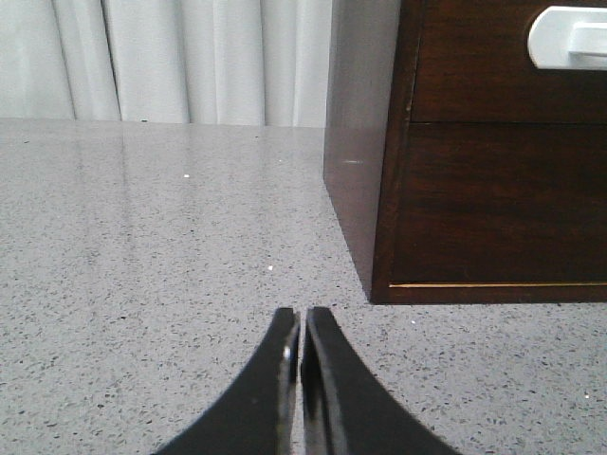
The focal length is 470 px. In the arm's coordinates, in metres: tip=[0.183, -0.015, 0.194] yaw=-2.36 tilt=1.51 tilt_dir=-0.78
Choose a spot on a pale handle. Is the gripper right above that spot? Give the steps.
Pale handle: pixel (569, 39)
Going straight down, the gripper lands: below the picture
Error right in the picture: about 0.130 m
Error up in the picture: about 0.153 m
Picture right, in the arm's axes = (cos(yaw), sin(yaw)) = (cos(-2.36), sin(-2.36)) = (-0.710, -0.704)
Picture up, in the arm's axes = (-sin(yaw), cos(yaw)) = (0.704, -0.710)
Move = error right * picture right + error up * picture up = 0.130 * (-0.710, -0.704) + 0.153 * (0.704, -0.710) = (0.015, -0.200) m
Goal = tip + move = (0.183, -0.015) + (0.015, -0.200) = (0.198, -0.215) m
Distance to move = sqrt(0.015^2 + (-0.200)^2) = 0.201 m
Lined up (within 0.02 m)? 0.201 >= 0.02, so no
